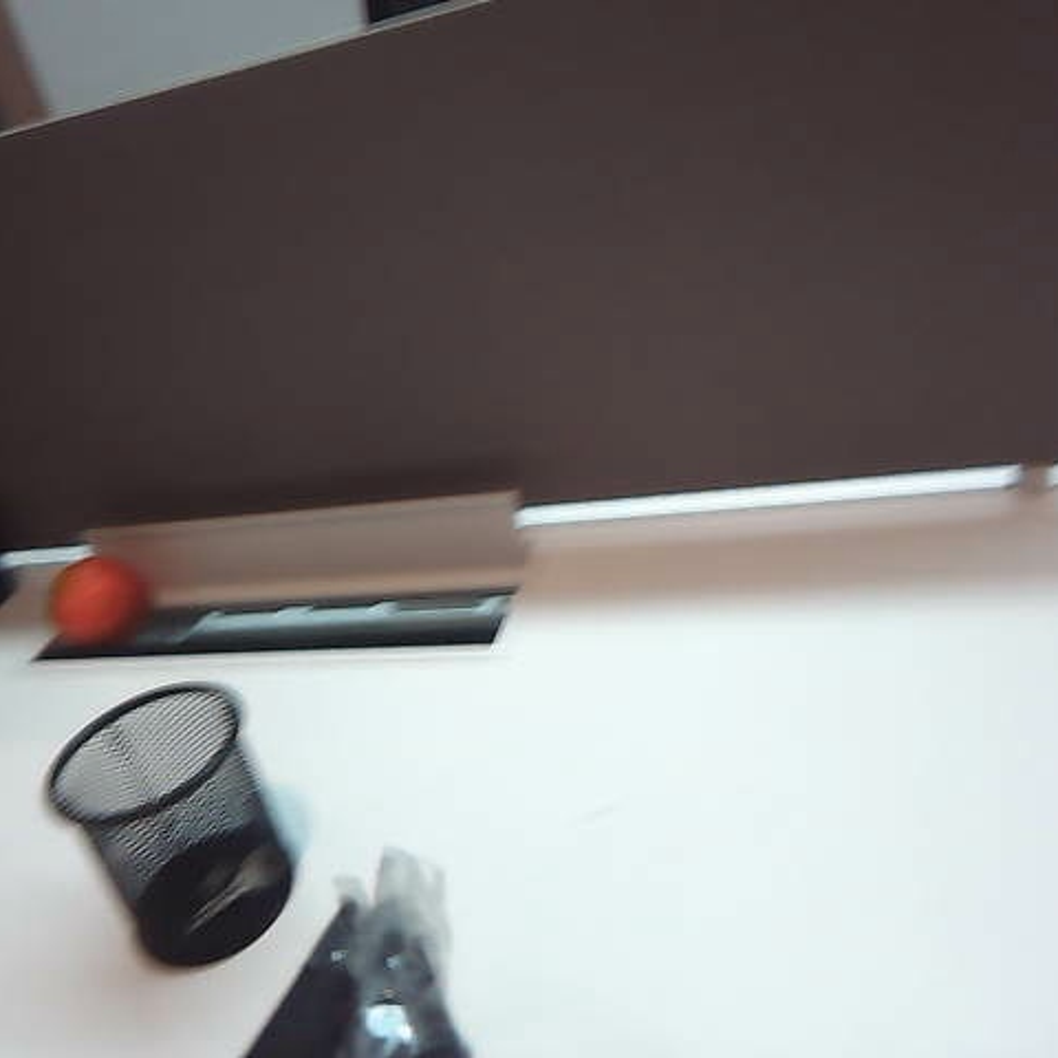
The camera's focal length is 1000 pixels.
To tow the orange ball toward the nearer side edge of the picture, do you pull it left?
yes
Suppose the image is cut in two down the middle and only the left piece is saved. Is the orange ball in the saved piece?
yes
